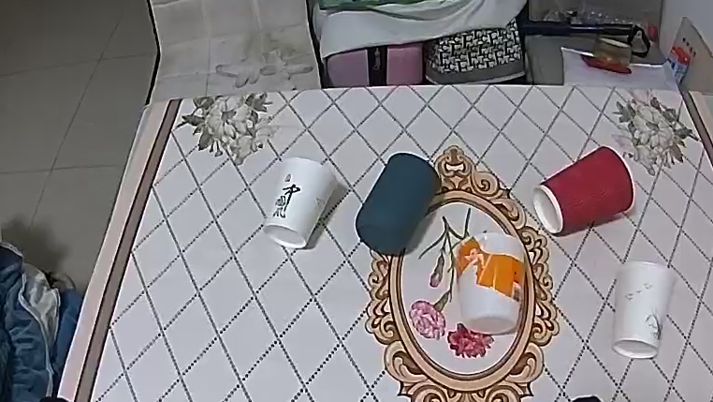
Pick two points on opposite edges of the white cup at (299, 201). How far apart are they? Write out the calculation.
Physical size ≈ 10.7 cm
Edges: (285, 247), (313, 161)
Size in the image = √((313 - 285)² + (247 - 161)²) = 90 px
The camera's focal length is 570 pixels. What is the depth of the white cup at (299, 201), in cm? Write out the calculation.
Distance from the camera = focal length × physical size / size in the image = 570 × 10.7 / 90 = 67.8 cm
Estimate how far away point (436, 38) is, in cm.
129.3
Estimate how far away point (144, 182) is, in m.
0.783
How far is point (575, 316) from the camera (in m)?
0.602
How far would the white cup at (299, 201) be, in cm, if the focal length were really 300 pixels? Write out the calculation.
Distance from the camera = focal length × physical size / size in the image = 300 × 10.7 / 90 = 35.7 cm
